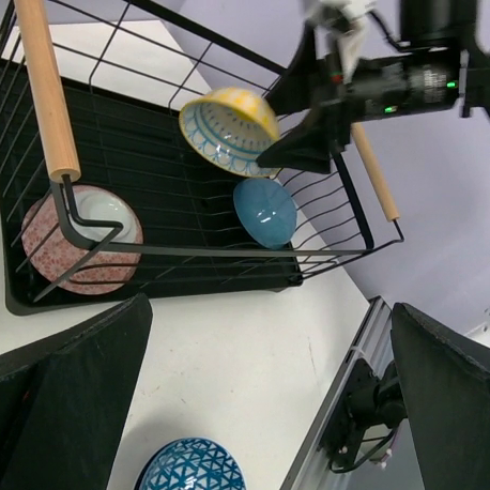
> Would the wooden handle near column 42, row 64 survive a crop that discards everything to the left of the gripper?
no
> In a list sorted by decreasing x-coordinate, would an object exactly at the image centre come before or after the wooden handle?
before
